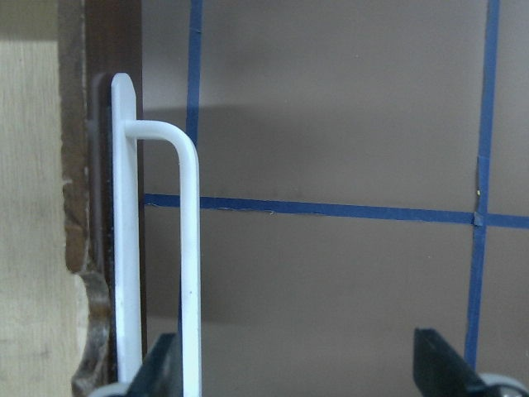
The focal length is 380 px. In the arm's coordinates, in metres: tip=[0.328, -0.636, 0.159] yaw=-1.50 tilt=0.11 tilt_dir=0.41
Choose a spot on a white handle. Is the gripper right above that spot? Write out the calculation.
White handle: pixel (129, 130)
Going straight down, the gripper lands at: (288, 270)
Offset right in the picture: about -0.070 m
Offset up in the picture: about 0.090 m
Picture right, in the arm's axes = (cos(yaw), sin(yaw)) = (cos(-1.50), sin(-1.50)) = (0.071, -0.997)
Picture up, in the arm's axes = (-sin(yaw), cos(yaw)) = (0.997, 0.071)
Move = offset right * picture right + offset up * picture up = -0.070 * (0.071, -0.997) + 0.090 * (0.997, 0.071) = (0.085, 0.076) m
New position = tip + move = (0.328, -0.636) + (0.085, 0.076) = (0.413, -0.560) m
Distance to move = sqrt(0.085^2 + 0.076^2) = 0.114 m
Lined up (within 0.02 m)? 0.114 >= 0.02, so no
